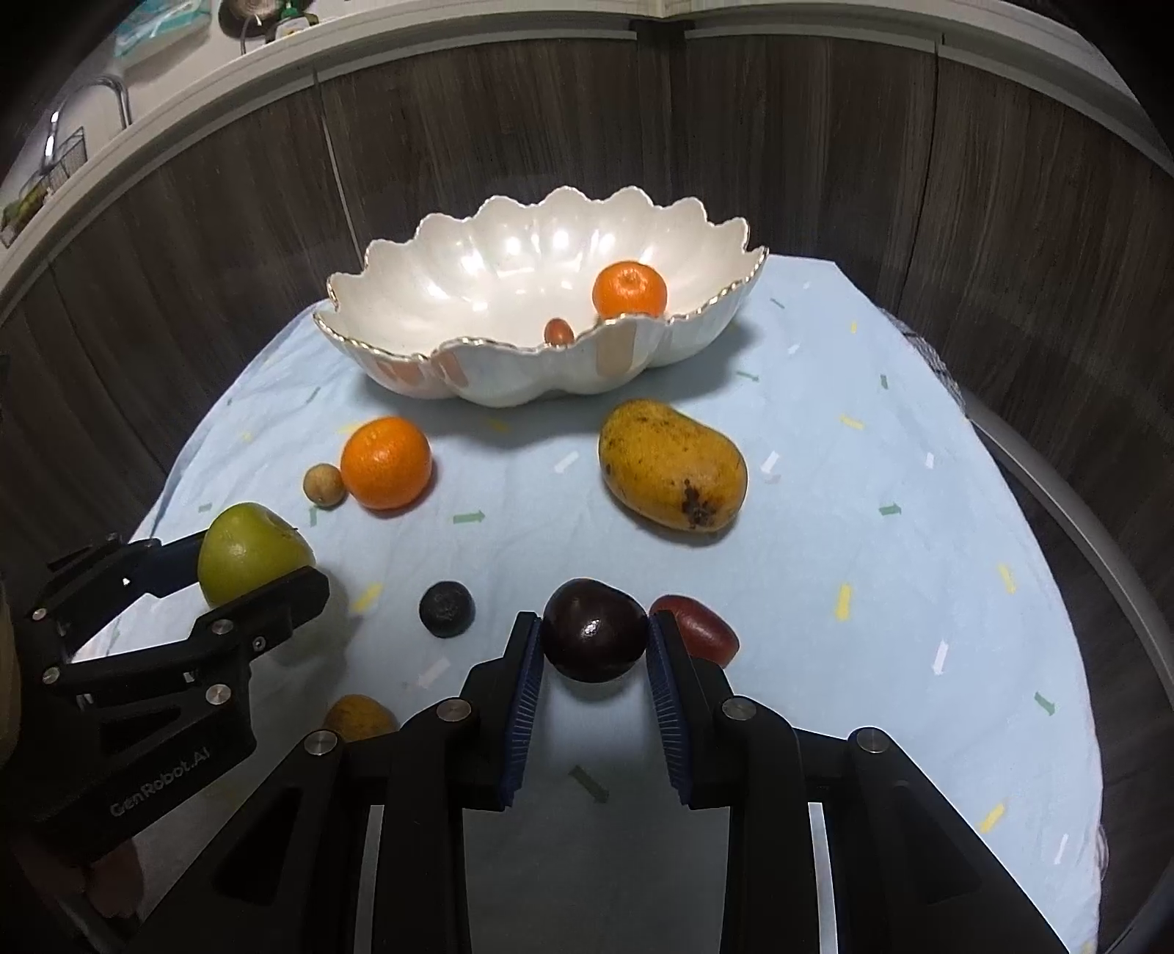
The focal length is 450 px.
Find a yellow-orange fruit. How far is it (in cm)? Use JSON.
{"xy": [358, 715], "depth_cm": 11.8}
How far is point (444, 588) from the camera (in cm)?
16.0
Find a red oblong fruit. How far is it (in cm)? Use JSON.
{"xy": [700, 623], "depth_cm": 14.0}
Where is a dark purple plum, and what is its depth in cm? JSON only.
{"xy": [593, 639], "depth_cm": 10.9}
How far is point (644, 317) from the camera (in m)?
0.164
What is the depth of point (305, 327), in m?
0.341
